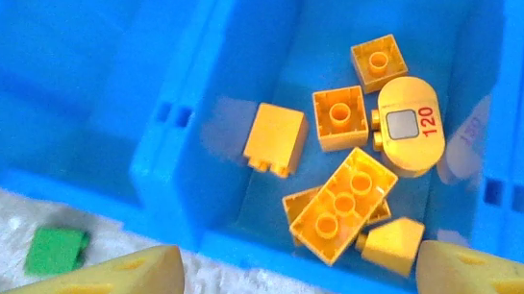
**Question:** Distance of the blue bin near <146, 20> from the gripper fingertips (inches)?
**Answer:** 12.0 in.

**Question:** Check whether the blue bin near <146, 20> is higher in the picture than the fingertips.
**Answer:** Yes.

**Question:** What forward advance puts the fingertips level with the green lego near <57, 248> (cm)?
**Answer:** 13.2 cm.

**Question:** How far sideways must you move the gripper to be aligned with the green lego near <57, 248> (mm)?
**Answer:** 171 mm left.

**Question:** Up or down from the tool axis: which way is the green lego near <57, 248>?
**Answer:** Down.

